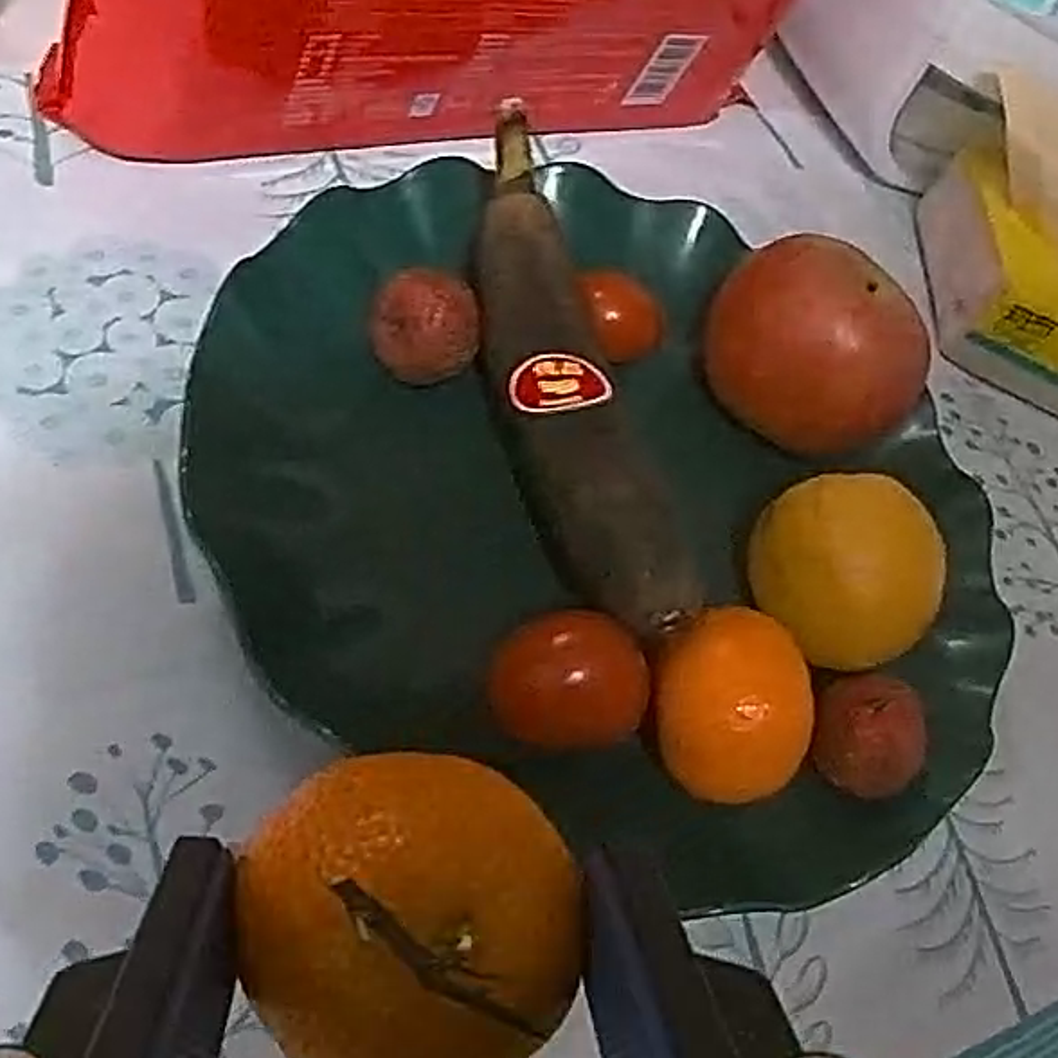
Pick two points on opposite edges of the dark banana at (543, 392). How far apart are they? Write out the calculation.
Physical span: about 3.0 cm
Edges: (500, 410), (605, 368)
Apparent span = sqrt((605 - 500)^2 + (410 - 368)^2) = 113 px
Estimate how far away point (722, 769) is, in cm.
23.9
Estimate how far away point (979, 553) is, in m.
0.309
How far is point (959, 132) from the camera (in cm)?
40.9
